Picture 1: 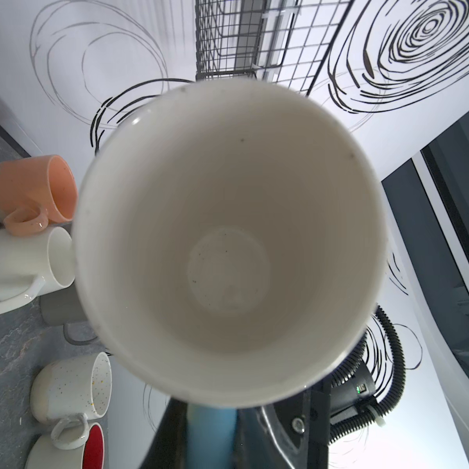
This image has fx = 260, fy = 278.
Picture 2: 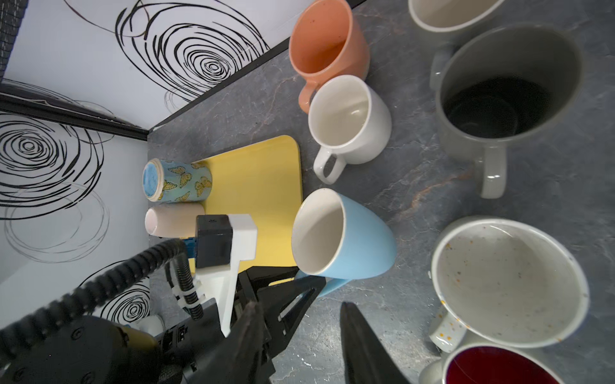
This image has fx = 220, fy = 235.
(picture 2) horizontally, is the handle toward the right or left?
right
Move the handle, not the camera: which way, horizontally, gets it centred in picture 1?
right
